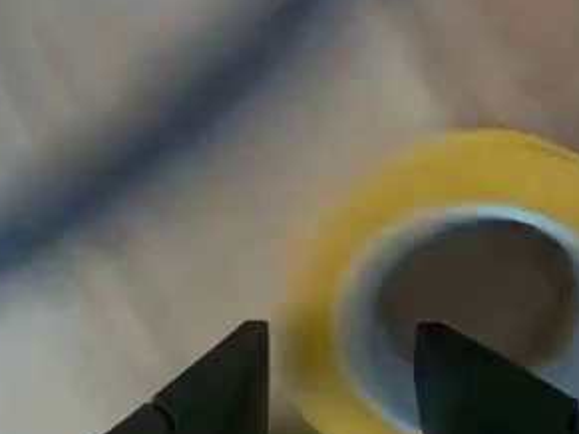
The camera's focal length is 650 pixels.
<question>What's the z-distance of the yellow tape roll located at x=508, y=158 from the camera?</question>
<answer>approx. 4.7 inches</answer>
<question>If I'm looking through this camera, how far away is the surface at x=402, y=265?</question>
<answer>approx. 5.5 inches</answer>
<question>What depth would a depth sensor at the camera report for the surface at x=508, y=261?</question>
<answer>approx. 5.4 inches</answer>
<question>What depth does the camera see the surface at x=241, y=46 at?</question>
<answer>approx. 5.4 inches</answer>
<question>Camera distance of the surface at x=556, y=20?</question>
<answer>approx. 5.0 inches</answer>
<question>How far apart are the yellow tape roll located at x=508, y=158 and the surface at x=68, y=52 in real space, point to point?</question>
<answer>approx. 3.8 inches</answer>
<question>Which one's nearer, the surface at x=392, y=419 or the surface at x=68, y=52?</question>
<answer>the surface at x=392, y=419</answer>
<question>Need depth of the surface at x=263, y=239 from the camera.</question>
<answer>approx. 5.5 inches</answer>
